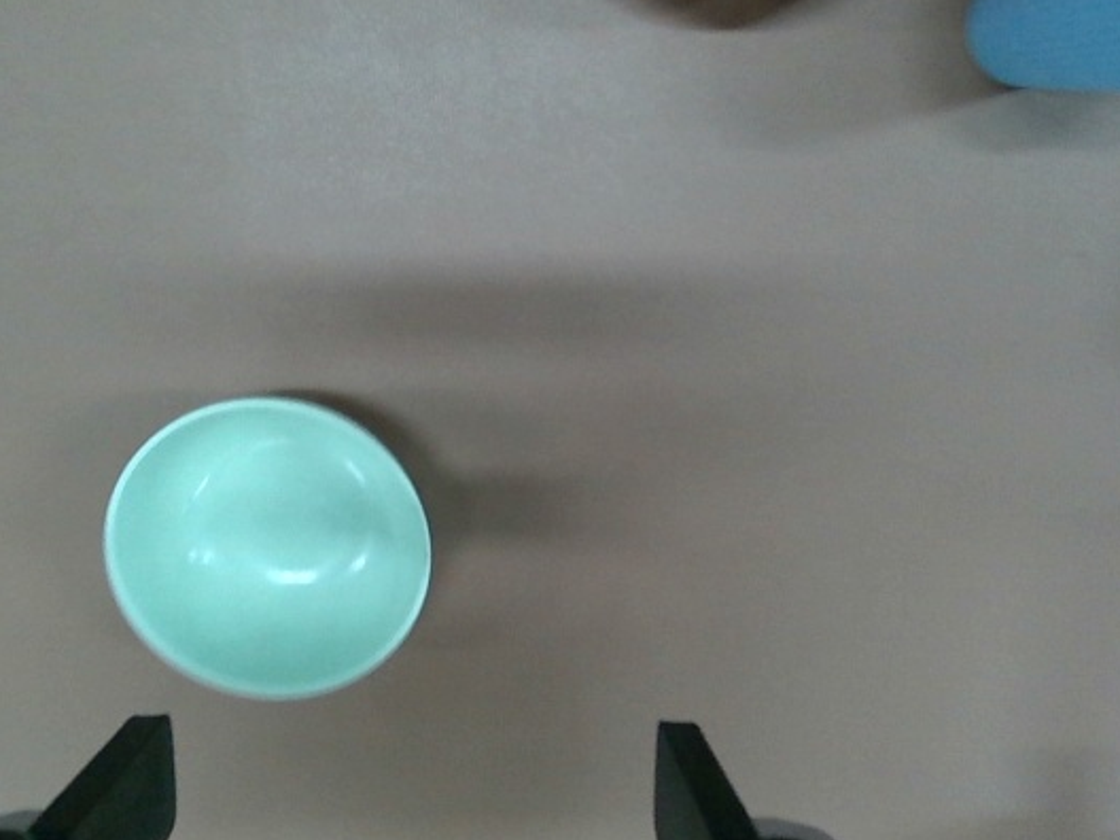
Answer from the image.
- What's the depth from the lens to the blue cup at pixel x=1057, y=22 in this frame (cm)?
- About 27.6 centimetres.
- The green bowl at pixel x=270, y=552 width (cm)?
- About 13.7 centimetres.
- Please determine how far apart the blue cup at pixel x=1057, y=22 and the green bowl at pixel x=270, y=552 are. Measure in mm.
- Around 372 millimetres.
